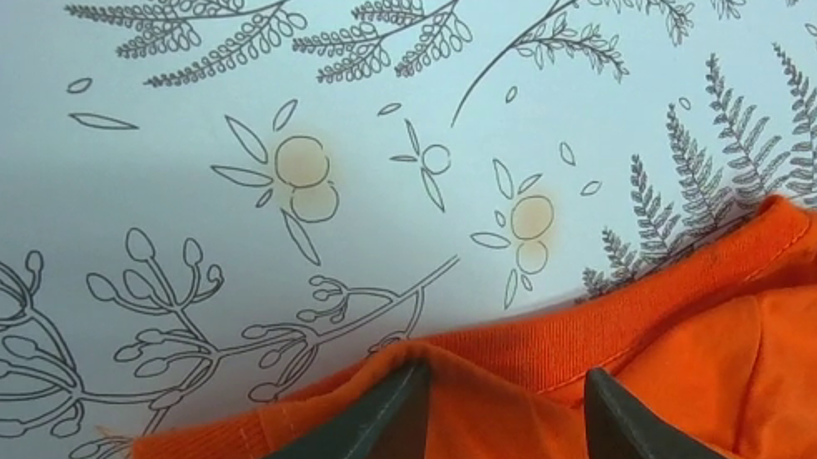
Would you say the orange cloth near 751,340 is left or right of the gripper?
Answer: Right.
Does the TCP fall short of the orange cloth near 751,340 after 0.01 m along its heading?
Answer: Yes.
